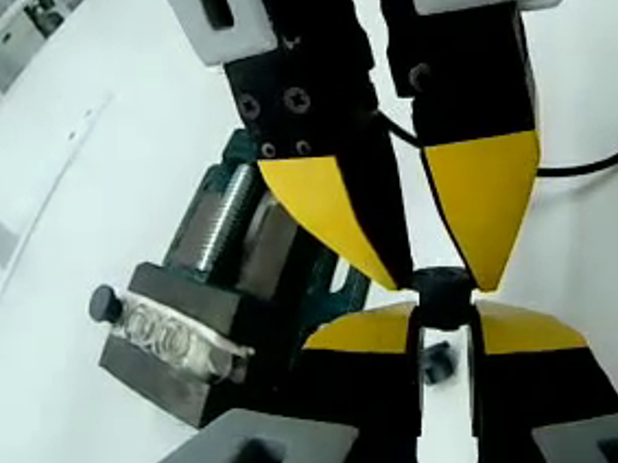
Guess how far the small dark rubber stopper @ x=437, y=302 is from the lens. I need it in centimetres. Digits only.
11.8
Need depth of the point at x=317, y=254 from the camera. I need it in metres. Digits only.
0.226
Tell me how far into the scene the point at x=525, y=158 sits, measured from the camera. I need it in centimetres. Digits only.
7.7
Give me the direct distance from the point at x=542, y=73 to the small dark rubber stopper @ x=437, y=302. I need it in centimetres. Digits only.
17.5
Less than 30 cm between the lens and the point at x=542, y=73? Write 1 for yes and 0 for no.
1
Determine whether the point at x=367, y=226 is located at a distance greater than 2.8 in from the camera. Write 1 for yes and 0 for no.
1
